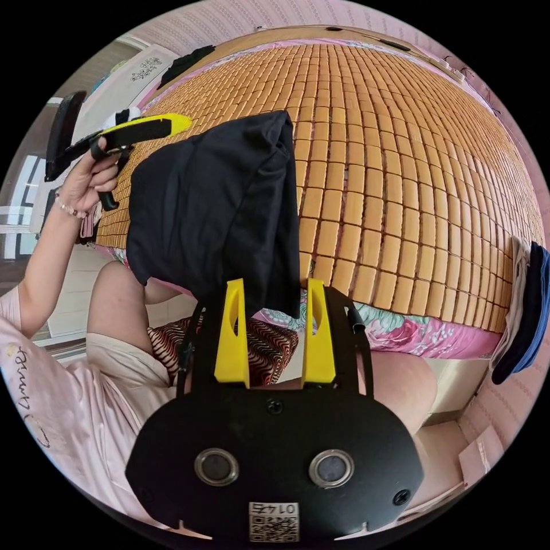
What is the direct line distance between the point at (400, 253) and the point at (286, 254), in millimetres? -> Around 134 mm.
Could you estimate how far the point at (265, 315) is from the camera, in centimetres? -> 22.9 cm.
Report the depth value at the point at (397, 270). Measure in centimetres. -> About 15.3 cm.
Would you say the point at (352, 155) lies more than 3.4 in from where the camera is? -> Yes.
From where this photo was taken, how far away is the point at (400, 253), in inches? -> 5.9 in or so.
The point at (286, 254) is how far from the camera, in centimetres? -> Depth: 18.0 cm.
